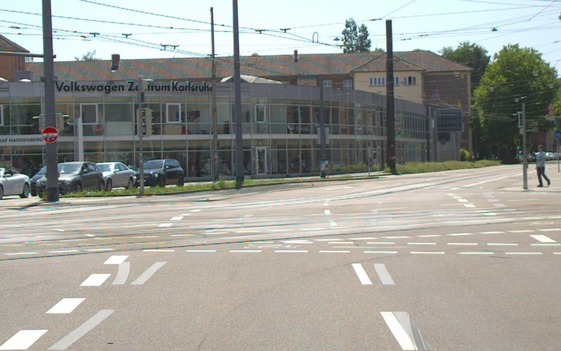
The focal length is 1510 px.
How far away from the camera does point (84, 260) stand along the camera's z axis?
2169 centimetres

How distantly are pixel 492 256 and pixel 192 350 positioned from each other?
1089 centimetres

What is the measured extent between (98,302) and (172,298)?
877 millimetres

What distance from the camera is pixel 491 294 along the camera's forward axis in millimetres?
17377

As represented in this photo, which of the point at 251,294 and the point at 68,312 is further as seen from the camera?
the point at 251,294

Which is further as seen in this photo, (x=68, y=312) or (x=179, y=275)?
(x=179, y=275)

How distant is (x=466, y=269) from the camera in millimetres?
20301

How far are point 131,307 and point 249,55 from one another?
6133 cm

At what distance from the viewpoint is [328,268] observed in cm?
2046

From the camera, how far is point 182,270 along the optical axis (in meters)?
20.1

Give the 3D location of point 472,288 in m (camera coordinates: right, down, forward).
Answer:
(2.27, 1.32, 17.84)

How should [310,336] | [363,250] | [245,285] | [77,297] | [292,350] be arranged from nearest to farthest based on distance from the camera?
1. [292,350]
2. [310,336]
3. [77,297]
4. [245,285]
5. [363,250]

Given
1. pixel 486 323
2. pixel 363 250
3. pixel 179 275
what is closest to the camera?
pixel 486 323

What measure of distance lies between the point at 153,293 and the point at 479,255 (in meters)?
6.93

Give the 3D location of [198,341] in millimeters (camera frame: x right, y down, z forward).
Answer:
(-704, 1420, 12928)

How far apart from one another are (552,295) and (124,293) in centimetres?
489

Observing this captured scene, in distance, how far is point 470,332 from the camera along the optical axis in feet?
45.5

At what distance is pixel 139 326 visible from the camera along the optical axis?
1418 cm

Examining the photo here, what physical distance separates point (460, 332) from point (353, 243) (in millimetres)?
10907

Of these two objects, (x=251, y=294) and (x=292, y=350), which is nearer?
(x=292, y=350)

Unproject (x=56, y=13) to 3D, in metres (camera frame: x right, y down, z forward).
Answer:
(-8.19, -5.88, 54.87)

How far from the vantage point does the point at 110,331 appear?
1379cm

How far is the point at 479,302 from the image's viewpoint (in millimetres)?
16282
